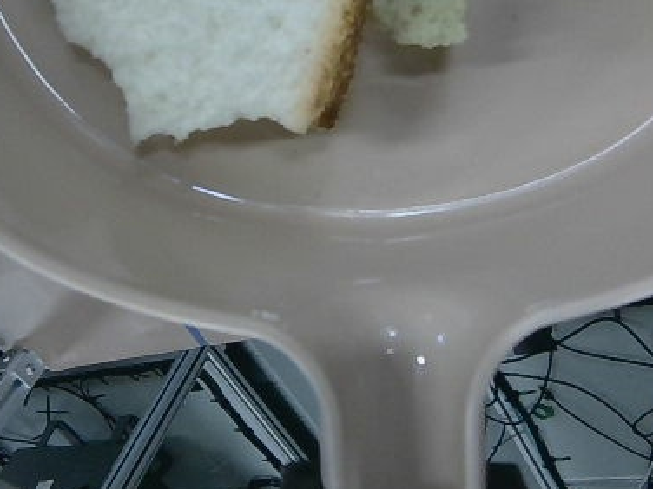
Operator: Is it more than 5 inches from the camera to pixel (606,226)? Yes or no?
Robot: Yes
Operator: Is it more than 2.7 inches from the camera to pixel (525,311)? Yes or no?
Robot: Yes
Operator: Is it more than 8 inches from the camera to pixel (494,354)? Yes or no?
Robot: No
